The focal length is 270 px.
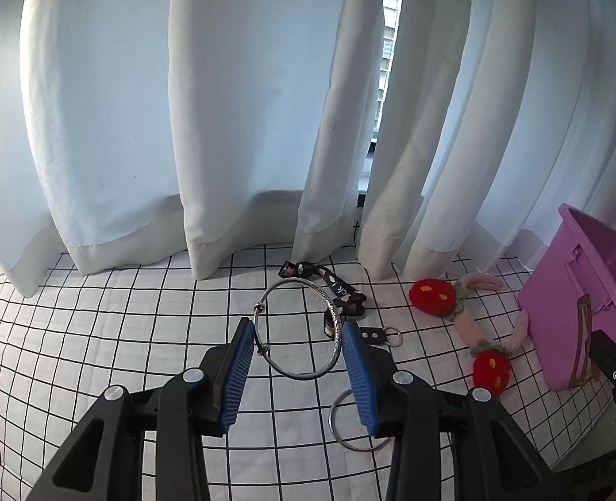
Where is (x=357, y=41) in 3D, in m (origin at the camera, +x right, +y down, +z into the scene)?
(0.041, -0.165, 0.167)

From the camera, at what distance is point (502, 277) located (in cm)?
40.1

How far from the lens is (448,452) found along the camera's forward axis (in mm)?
202

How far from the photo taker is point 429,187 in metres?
0.298

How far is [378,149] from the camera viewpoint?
0.888ft

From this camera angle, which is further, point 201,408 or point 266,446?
point 266,446

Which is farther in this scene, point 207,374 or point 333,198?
point 333,198

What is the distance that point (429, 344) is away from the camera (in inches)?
11.83

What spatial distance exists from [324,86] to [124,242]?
0.313m

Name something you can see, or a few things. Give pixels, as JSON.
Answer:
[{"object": "loose ring", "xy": [353, 421]}]

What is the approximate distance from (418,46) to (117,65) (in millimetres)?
282

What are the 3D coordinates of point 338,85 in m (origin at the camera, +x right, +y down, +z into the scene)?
(0.026, -0.134, 0.193)

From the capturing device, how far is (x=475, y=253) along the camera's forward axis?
0.404 metres

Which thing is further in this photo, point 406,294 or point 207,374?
point 406,294

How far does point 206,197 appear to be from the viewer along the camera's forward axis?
0.257 meters

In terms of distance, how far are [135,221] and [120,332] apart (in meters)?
0.141

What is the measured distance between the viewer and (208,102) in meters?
0.192

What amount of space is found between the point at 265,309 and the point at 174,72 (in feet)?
0.868
